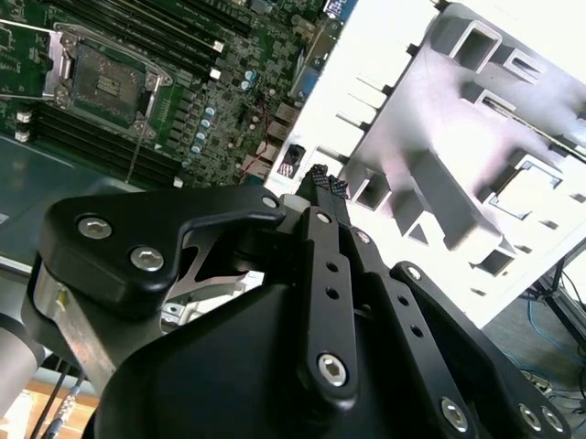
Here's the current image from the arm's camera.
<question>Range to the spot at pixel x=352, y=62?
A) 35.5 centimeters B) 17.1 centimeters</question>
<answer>B</answer>
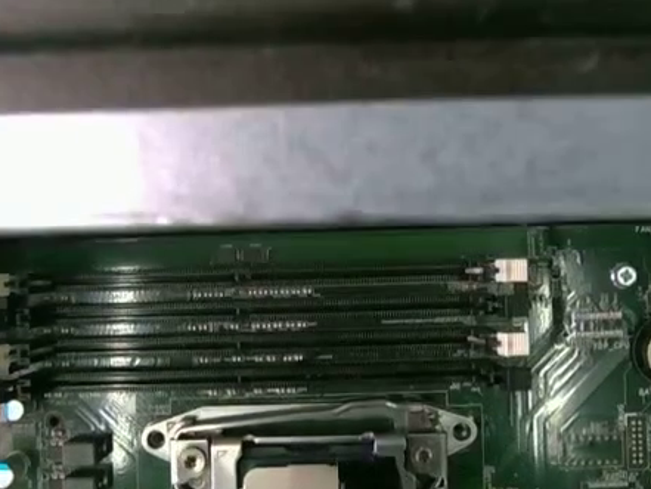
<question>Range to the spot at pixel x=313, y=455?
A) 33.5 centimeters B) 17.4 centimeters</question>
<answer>B</answer>
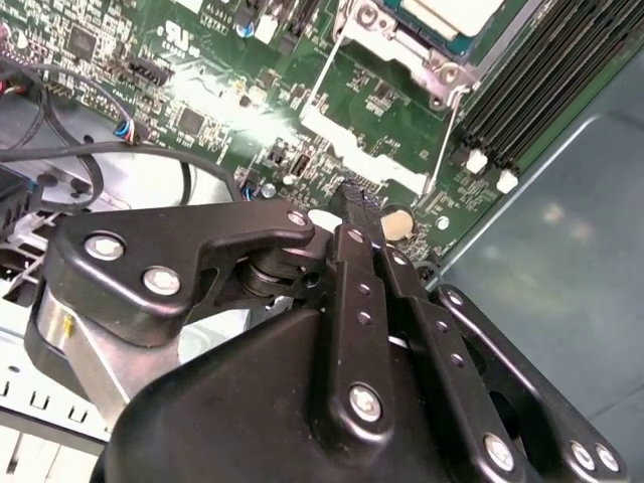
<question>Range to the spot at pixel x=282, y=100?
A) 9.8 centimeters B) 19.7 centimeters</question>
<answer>B</answer>
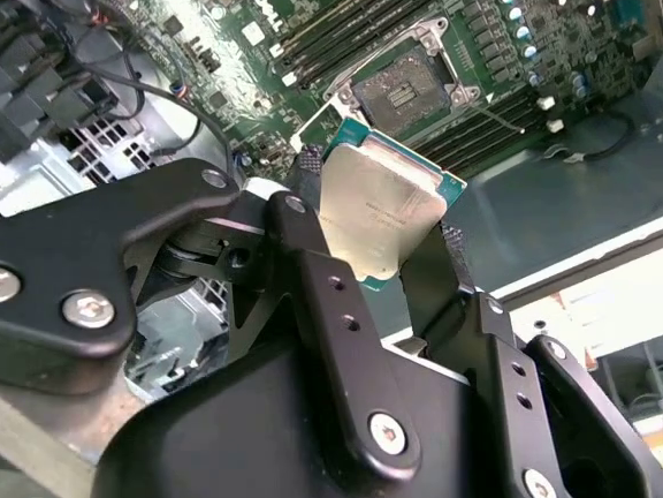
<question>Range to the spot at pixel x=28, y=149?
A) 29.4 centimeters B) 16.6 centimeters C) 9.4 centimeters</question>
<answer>A</answer>
